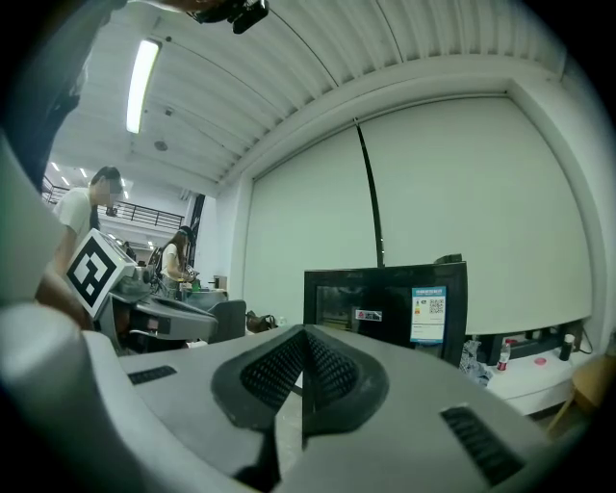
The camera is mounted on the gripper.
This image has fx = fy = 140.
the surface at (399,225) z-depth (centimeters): 90.3
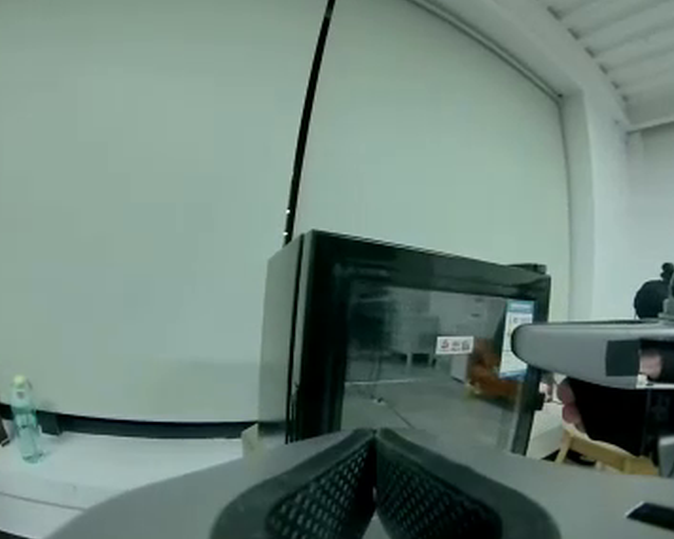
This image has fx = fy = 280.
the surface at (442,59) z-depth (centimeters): 124.0
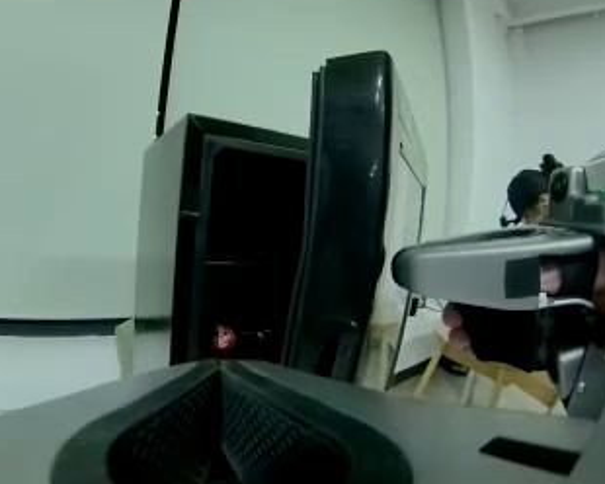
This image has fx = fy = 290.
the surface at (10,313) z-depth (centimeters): 63.3
